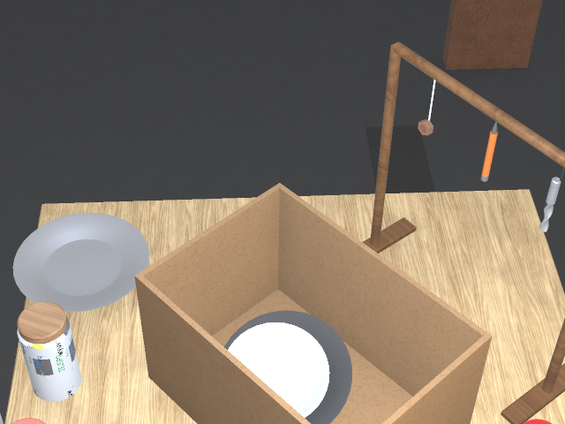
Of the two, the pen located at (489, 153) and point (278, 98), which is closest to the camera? the pen located at (489, 153)
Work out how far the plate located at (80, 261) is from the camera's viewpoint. 1.60 meters
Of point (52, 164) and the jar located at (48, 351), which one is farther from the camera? point (52, 164)
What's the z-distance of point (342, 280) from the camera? 1.41 meters
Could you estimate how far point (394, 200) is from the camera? 1.72 meters
